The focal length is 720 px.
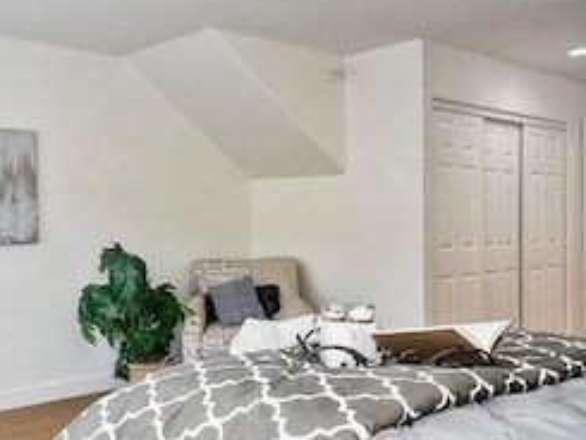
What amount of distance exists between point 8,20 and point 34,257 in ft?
4.89

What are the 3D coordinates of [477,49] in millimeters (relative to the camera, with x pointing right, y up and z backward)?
(1249, 1185, -5085)

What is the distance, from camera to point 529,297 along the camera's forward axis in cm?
584

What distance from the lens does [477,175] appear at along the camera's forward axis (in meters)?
5.36

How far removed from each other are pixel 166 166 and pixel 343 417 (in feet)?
13.0

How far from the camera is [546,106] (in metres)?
6.00

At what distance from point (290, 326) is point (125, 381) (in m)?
2.62

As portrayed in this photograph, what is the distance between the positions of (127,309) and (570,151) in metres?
4.01

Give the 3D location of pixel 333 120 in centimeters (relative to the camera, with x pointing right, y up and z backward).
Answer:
(27, 70, -505)

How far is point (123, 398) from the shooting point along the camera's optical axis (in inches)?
70.8

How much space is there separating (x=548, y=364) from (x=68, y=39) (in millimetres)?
3570

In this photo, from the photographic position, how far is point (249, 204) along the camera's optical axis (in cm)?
580

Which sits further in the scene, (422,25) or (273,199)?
(273,199)

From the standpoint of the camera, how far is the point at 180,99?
5134 millimetres

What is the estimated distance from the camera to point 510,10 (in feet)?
13.6

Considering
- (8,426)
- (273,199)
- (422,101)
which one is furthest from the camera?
(273,199)

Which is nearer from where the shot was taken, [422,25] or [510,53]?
[422,25]

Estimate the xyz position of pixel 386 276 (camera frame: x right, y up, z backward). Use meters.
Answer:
(0.61, -0.37, -4.91)

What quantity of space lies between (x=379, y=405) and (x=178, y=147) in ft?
13.2

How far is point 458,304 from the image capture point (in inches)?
202

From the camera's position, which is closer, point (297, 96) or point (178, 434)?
point (178, 434)

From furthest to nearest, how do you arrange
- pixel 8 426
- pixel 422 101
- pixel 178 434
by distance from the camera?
1. pixel 422 101
2. pixel 8 426
3. pixel 178 434

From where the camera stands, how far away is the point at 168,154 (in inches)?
205
